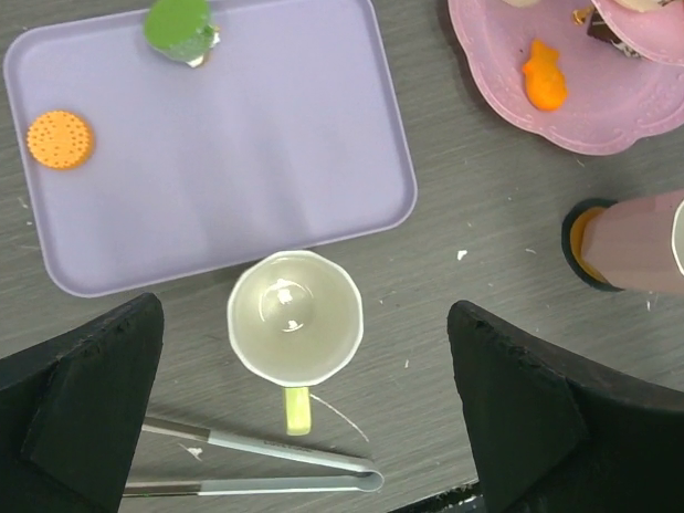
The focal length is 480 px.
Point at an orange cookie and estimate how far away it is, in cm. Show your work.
Pixel: (60, 137)
Opposite edges: (25, 139), (94, 139)
Apparent size = 94 - 25 = 69 px
Physical size ≈ 5.2 cm
Distance from the camera = focal length × physical size / apparent size = 480 × 5.2 / 69 = 36.2 cm
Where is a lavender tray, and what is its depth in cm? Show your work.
Pixel: (284, 148)
Opposite edges: (24, 172), (392, 87)
Apparent size = √((392 - 24)² + (172 - 87)²) = 378 px
Physical size ≈ 31.1 cm
Distance from the camera = focal length × physical size / apparent size = 480 × 31.1 / 378 = 39.5 cm
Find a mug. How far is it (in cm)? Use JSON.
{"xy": [295, 317], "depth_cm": 39.4}
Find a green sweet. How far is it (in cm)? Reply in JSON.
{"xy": [178, 22], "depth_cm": 36.2}
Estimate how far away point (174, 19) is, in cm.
36.4
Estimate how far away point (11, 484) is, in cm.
7.4
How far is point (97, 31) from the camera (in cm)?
39.2
